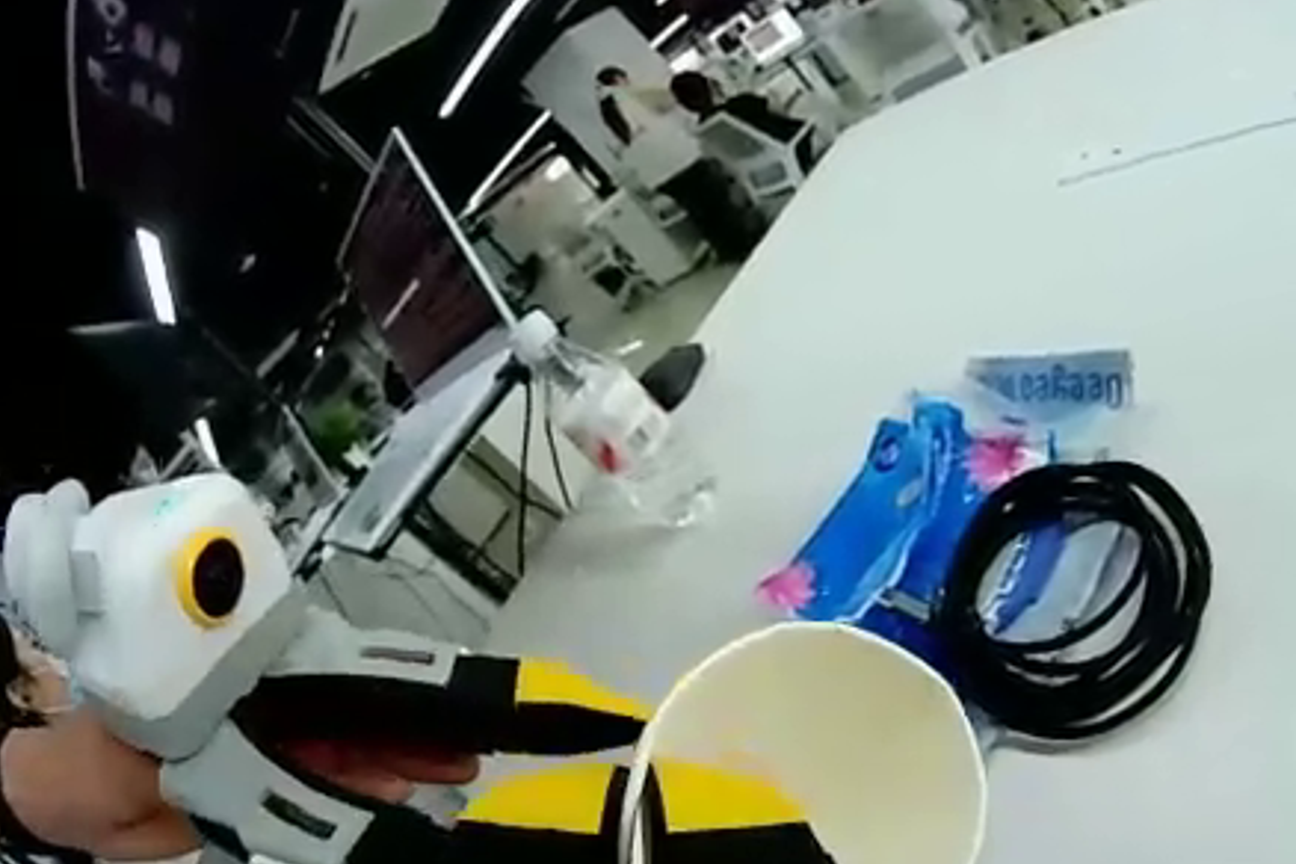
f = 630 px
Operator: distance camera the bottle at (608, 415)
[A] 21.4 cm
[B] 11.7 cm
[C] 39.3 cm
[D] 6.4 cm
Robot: C
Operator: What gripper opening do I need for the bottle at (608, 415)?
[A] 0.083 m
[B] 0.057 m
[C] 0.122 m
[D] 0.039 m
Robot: B
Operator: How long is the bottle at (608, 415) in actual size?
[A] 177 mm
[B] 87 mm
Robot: A
